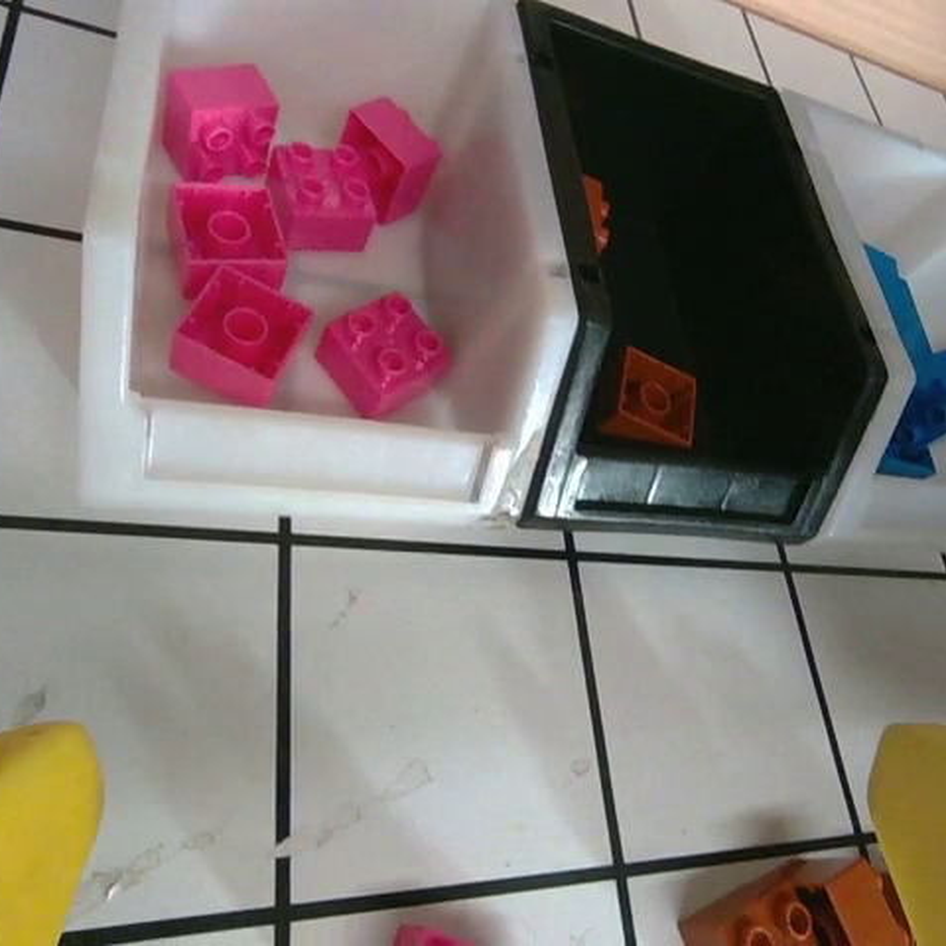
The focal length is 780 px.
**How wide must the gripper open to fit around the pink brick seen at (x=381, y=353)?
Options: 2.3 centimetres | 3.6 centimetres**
3.6 centimetres

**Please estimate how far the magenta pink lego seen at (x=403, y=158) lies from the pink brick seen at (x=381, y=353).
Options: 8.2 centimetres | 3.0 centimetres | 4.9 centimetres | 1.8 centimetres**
8.2 centimetres

